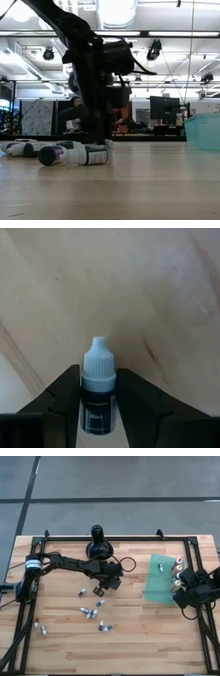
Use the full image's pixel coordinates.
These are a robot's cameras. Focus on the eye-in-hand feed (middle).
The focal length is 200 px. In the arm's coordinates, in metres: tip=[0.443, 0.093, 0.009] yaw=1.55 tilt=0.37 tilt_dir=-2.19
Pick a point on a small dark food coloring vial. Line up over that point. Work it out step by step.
Small dark food coloring vial: at (98, 381)
Going straight down, the gripper lands at: (100, 374)
Offset right in the image ≈ 0.004 m
Offset up in the image ≈ 0.003 m
Image right, in the arm's axes = (cos(yaw), sin(yaw)) = (cos(1.55), sin(1.55)) = (0.021, 1.000)
Image up, in the arm's axes = (-sin(yaw), cos(yaw)) = (-1.000, 0.021)
Move = offset right × image right + offset up × image up = 0.004 × (0.021, 1.000) + 0.003 × (-1.000, 0.021) = (-0.003, 0.004) m
New position = tip + move = (0.443, 0.093) + (-0.003, 0.004) = (0.440, 0.097) m
Length of the move = √((-0.003)² + 0.004²) = 0.005 m
Lined up to begin with (within 0.02 m)? 0.005 < 0.02, so yes
